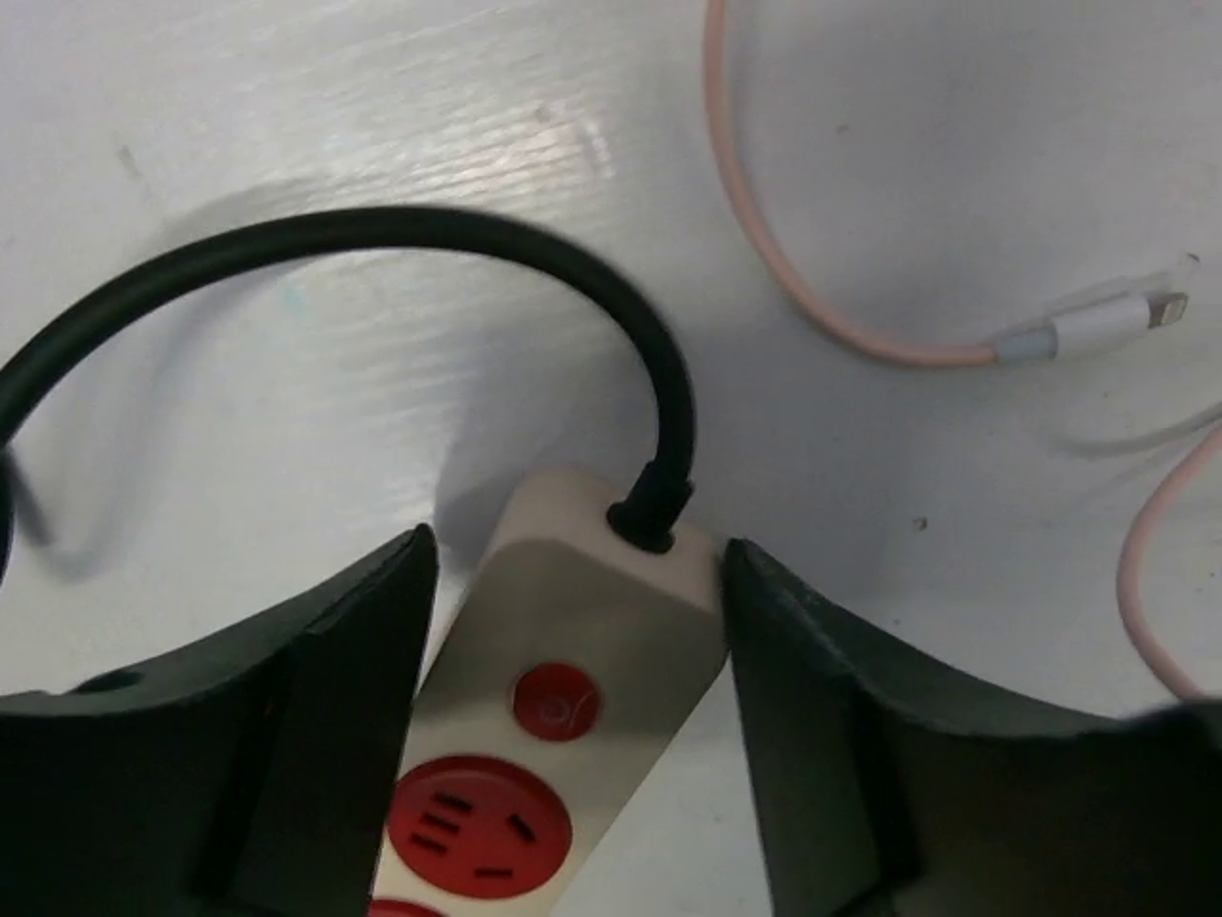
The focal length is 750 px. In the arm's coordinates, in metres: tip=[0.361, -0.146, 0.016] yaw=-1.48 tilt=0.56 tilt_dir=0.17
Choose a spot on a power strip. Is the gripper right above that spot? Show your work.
Power strip: at (583, 650)
Where the gripper would land: (578, 552)
Error right in the picture ≈ 0.002 m
Error up in the picture ≈ -0.009 m
Picture right, in the arm's axes = (cos(yaw), sin(yaw)) = (cos(-1.48), sin(-1.48)) = (0.091, -0.996)
Picture up, in the arm's axes = (-sin(yaw), cos(yaw)) = (0.996, 0.091)
Move = error right × picture right + error up × picture up = 0.002 × (0.091, -0.996) + (-0.009) × (0.996, 0.091) = (-0.009, -0.003) m
Target = tip + move = (0.361, -0.146) + (-0.009, -0.003) = (0.352, -0.149) m
Distance to move = √((-0.009)² + (-0.003)²) = 0.009 m
Lined up (within 0.02 m)? 0.009 < 0.02, so yes
